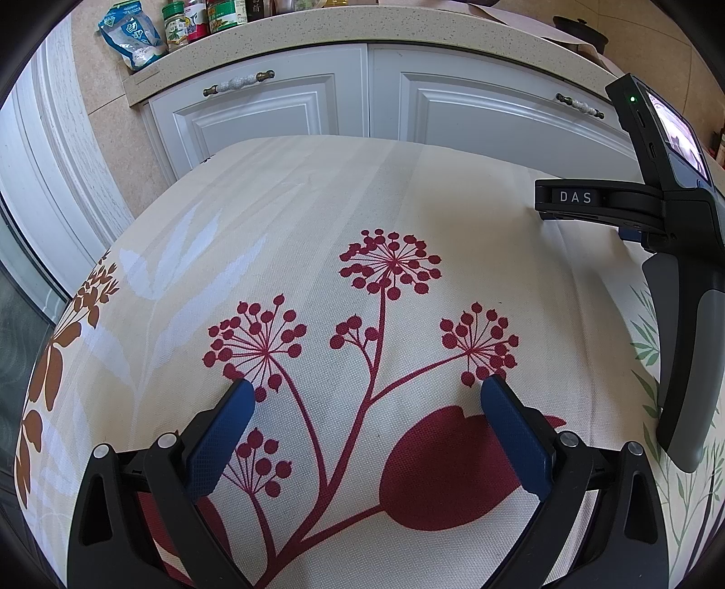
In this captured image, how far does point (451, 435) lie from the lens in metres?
0.099

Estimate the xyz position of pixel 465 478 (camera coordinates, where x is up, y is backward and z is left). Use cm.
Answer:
(-6.8, -8.8, -3.8)

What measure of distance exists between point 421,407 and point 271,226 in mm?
147

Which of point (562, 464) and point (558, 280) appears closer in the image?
point (562, 464)

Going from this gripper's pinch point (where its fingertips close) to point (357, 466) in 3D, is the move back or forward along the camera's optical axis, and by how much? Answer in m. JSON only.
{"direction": "back", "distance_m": 0.037}

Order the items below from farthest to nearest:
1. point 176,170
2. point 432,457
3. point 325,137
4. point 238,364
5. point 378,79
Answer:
point 176,170 > point 378,79 > point 325,137 > point 238,364 > point 432,457

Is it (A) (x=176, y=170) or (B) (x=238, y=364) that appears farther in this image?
(A) (x=176, y=170)

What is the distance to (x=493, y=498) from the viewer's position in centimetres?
8.1

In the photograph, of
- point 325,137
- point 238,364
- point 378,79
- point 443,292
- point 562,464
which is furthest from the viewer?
point 378,79

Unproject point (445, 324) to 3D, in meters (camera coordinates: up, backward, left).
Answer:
(-0.010, -0.130, -0.038)

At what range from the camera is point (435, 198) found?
195mm

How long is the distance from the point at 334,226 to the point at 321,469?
0.140m

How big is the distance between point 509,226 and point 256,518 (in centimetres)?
22.4

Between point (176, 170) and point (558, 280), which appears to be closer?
point (558, 280)

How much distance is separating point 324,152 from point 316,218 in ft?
0.390

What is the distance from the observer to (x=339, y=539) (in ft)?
0.248

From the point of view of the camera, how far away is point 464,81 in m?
0.317

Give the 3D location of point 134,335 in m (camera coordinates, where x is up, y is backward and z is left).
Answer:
(-0.019, -0.126, 0.142)

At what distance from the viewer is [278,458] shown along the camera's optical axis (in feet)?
0.310

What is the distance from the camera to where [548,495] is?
0.044 m

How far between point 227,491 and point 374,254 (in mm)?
143

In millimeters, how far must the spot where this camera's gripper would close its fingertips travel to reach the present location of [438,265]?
73

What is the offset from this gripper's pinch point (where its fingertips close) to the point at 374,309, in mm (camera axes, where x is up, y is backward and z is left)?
(32, -5, -4)

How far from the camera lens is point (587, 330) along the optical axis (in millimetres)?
123

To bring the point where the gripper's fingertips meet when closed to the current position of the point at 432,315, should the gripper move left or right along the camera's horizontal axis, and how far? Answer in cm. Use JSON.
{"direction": "right", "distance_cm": 3.3}

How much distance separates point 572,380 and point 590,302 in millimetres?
62

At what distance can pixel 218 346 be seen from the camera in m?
0.123
